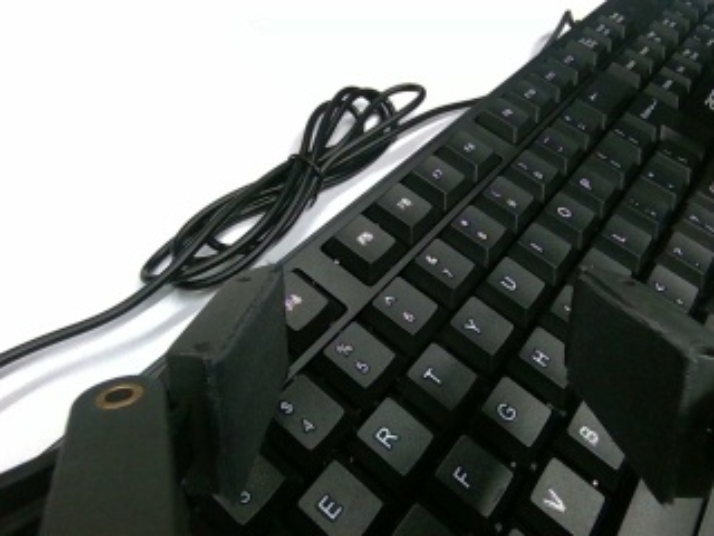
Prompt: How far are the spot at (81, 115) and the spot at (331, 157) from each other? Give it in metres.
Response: About 0.103 m.

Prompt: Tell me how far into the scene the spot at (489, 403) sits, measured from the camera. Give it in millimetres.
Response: About 117 mm.

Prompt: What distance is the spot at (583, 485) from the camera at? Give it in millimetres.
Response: About 108 mm.

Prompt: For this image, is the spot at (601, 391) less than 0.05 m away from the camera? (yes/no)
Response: No.

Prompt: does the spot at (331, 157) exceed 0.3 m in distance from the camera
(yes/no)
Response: No.

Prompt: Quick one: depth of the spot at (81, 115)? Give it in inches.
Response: About 7.7 in.

